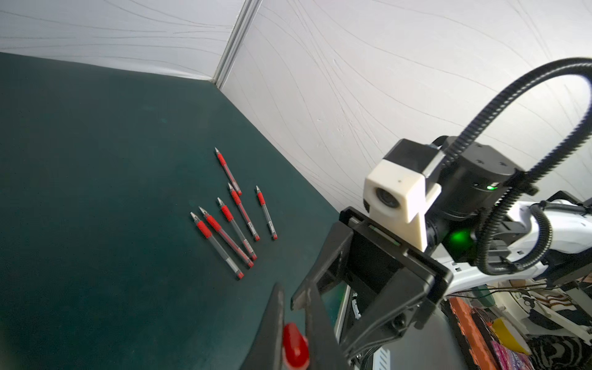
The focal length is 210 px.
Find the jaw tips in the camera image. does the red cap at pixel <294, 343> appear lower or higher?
In the camera image, the red cap at pixel <294, 343> appears lower than the jaw tips.

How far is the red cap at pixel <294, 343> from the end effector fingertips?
About 1.9 cm straight-line.

